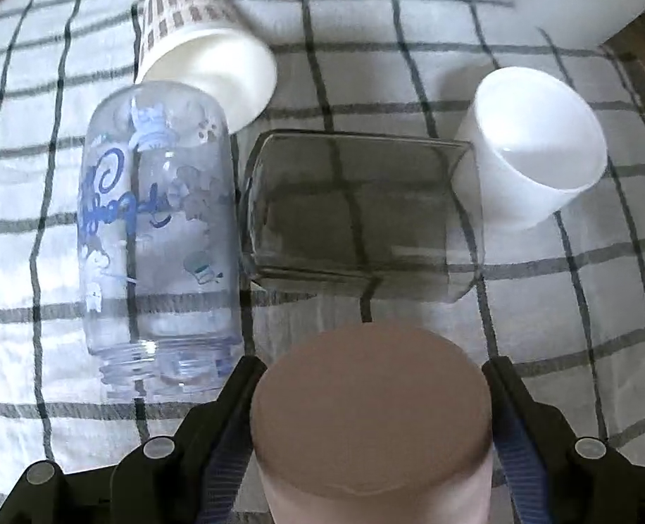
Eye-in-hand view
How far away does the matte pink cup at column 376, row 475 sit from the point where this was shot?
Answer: 7.8 centimetres.
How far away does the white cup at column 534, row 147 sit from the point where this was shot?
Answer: 18.0 centimetres.
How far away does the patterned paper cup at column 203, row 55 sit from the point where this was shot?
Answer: 17.2 centimetres.
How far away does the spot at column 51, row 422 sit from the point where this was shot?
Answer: 17.7 centimetres.
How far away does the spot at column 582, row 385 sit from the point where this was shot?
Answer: 18.9 centimetres.
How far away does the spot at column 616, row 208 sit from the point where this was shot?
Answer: 22.0 centimetres.
